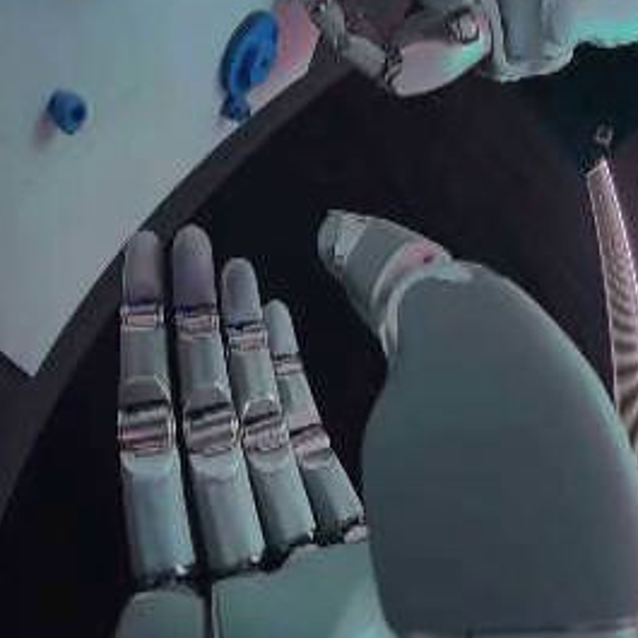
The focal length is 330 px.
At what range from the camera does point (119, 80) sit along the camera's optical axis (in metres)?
0.143

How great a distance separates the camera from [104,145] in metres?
0.162

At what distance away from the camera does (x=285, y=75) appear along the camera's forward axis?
33.8 cm

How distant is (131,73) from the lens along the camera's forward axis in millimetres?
149

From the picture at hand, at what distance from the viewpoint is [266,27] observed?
22.2 centimetres

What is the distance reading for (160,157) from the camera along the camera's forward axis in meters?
0.226

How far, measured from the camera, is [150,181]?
23.2 cm

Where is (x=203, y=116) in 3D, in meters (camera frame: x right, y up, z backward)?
(-0.100, 0.134, -0.248)

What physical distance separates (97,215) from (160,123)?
6.4cm

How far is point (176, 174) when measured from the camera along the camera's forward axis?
263mm

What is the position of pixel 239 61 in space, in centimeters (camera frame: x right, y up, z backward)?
(-6.8, 16.1, -22.7)

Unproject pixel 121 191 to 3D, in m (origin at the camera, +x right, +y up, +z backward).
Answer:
(-0.140, 0.072, -0.203)

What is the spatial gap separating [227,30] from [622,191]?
117.89 inches

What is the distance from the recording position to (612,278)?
1.736 m

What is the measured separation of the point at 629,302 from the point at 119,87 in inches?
102.73
